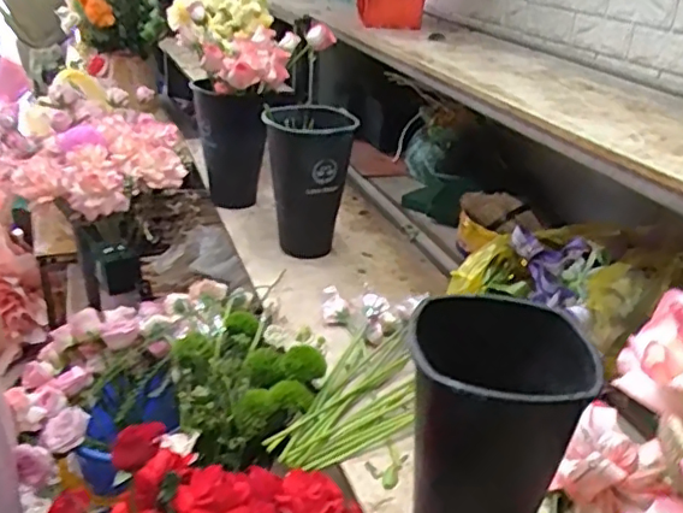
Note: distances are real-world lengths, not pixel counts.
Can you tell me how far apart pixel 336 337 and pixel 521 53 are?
886 mm

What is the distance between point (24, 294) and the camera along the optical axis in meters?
2.512

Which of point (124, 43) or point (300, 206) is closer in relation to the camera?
point (300, 206)

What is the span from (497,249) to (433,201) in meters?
0.407

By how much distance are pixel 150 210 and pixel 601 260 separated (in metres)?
1.369

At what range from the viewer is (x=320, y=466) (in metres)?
0.916

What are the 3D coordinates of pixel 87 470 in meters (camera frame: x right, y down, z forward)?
(-0.421, 0.354, 1.111)

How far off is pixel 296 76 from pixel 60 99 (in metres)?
0.702

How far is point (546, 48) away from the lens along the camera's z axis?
68.80 inches

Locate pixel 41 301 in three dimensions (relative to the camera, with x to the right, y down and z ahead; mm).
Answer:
(-1087, 163, 2429)

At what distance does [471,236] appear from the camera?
1435 millimetres

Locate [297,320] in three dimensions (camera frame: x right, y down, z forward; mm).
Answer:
(-81, 119, 1240)

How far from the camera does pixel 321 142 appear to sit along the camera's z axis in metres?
1.356

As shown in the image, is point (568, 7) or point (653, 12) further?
point (568, 7)

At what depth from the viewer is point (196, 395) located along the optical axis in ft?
3.536

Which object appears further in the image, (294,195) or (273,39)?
(273,39)

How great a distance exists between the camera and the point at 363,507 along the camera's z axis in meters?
0.850

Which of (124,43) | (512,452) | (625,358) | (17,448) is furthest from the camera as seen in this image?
(124,43)

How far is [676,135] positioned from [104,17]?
2.019 metres

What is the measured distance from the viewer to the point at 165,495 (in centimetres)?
78.6

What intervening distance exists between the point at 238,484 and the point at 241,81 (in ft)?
3.203

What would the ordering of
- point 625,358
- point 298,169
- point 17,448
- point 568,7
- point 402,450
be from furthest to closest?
point 568,7
point 298,169
point 17,448
point 402,450
point 625,358

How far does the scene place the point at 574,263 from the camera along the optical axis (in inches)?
49.33
